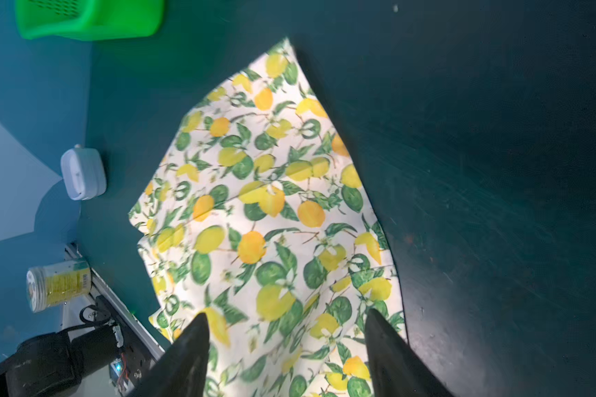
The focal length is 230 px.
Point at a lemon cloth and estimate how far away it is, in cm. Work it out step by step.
Location: (263, 246)
Endpoints: (159, 301), (371, 208)
Size in the image = sqrt((371 - 159)**2 + (301 - 208)**2) = 232 px
Real size ~ 18.8 cm
Distance from the camera = focal length * real size / size in the image = 230 * 18.8 / 232 = 18.6 cm
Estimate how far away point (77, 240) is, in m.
0.57
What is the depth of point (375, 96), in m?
0.20
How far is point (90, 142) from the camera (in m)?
0.51
